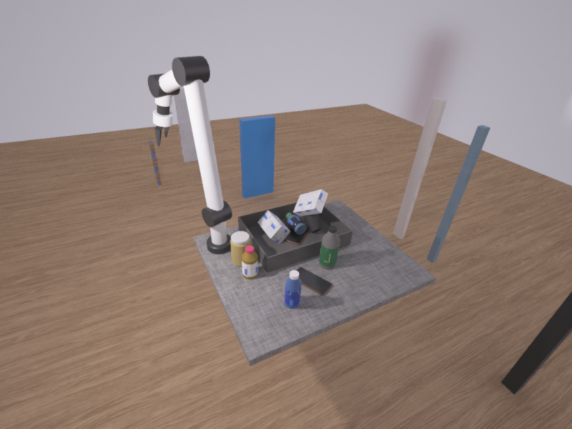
The depth of the phone at (314, 282) is 1.2 m.
Of the jar at (239, 246) and point (289, 221), the one in front from the camera's view is the jar at (239, 246).
The estimated depth of the bottle at (329, 249) from the camera is 1.2 m.
Of the pair the box at (311, 203) and point (101, 386), the one farther out is point (101, 386).
Point (454, 288) appears at a camera distance of 2.5 m.
The z-distance from the camera to point (256, 213) is 1.4 m.
The distance from the camera to point (322, 281) is 1.2 m.
Between the bottle at (329, 249) and point (219, 312), the distance is 1.3 m.
